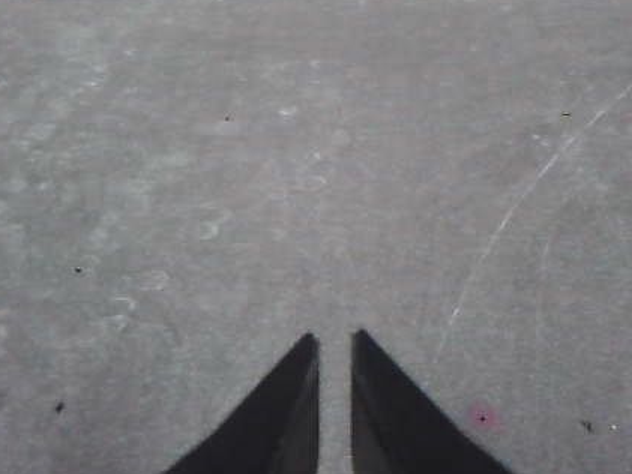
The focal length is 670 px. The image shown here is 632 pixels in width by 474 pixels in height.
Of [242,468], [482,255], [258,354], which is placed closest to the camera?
[242,468]

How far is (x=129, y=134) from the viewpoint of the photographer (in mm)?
441

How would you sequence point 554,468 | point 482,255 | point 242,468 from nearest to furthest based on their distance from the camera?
point 242,468 < point 554,468 < point 482,255

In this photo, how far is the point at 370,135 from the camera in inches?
16.96

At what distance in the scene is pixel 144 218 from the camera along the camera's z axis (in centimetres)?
36.5

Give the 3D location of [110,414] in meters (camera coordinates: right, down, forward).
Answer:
(-0.078, 0.067, 0.263)

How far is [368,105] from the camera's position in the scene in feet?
1.532

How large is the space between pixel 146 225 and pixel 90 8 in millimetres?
381

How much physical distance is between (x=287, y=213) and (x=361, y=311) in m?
0.085

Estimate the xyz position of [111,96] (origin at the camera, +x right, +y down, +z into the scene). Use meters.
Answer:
(-0.147, -0.101, 0.487)

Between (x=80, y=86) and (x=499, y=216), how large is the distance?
0.325 m

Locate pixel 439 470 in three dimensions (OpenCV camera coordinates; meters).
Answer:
(0.014, 0.026, 0.078)

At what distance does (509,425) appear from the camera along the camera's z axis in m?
0.253

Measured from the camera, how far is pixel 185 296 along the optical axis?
0.315 m

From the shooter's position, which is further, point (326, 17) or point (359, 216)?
point (326, 17)

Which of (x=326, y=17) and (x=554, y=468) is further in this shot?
(x=326, y=17)

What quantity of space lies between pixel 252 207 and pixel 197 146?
80 mm

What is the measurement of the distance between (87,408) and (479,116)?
30.5 centimetres

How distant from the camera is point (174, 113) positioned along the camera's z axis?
46.4cm

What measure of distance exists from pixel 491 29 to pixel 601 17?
0.106m

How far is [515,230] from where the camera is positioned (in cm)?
34.7

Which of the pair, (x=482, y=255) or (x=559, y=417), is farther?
(x=482, y=255)

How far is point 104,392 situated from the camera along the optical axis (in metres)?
0.272
